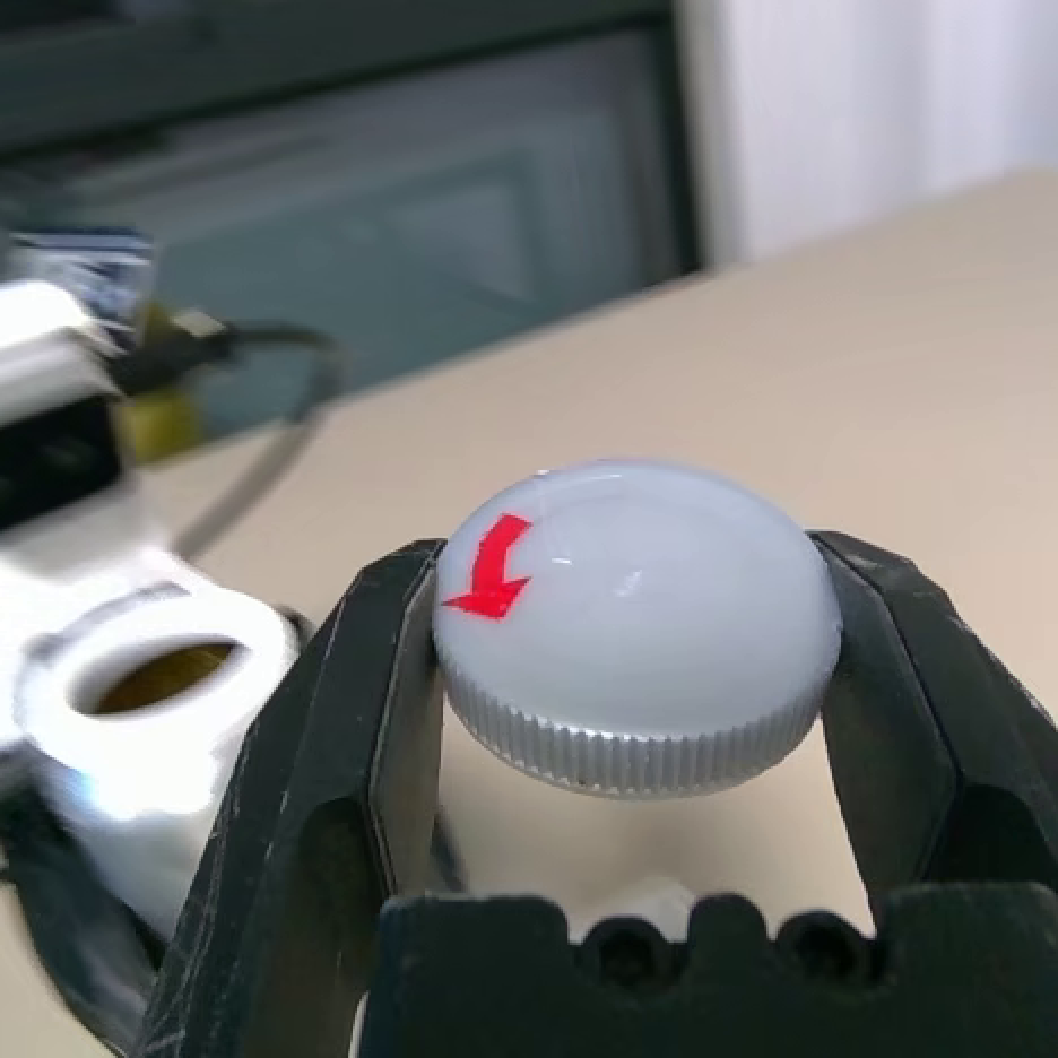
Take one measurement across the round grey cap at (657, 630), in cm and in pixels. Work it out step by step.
Actual span ≈ 5.0 cm
Endpoints: (435, 630), (842, 630)
Span in pixels = 842 − 435 = 407 px
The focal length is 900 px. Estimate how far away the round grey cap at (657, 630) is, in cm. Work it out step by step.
Depth = focal length × actual span ÷ span in pixels = 900 × 5.0 ÷ 407 = 11.1 cm
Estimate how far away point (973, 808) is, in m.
0.080
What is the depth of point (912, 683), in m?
0.091
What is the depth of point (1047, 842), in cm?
7.3
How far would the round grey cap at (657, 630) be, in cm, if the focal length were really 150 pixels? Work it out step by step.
Depth = focal length × actual span ÷ span in pixels = 150 × 5.0 ÷ 407 = 1.8 cm
